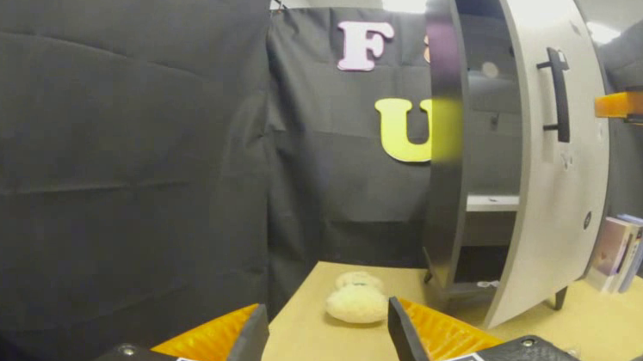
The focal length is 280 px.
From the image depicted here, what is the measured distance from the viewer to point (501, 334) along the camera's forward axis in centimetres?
46.0

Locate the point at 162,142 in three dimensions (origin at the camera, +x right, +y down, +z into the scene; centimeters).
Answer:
(-49.6, -12.7, 74.6)

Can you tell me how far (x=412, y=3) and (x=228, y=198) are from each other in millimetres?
3238

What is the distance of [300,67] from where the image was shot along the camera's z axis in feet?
4.31

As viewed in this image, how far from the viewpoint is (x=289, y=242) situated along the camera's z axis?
4.270 feet

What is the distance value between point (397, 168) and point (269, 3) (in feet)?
4.25

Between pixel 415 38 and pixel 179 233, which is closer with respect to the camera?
pixel 179 233

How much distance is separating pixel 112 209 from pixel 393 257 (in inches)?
44.86

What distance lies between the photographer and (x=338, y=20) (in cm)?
132.4

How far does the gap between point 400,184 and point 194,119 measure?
92.0 cm

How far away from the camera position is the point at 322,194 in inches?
50.16

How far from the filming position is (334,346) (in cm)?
51.9

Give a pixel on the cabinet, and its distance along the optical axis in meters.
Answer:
[449, 131], 0.603 meters

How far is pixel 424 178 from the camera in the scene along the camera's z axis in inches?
47.42

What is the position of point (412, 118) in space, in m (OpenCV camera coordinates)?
(0.444, -0.337, 1.248)

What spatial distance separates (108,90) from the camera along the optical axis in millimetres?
531

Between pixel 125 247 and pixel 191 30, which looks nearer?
pixel 125 247

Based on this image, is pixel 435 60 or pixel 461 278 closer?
pixel 461 278
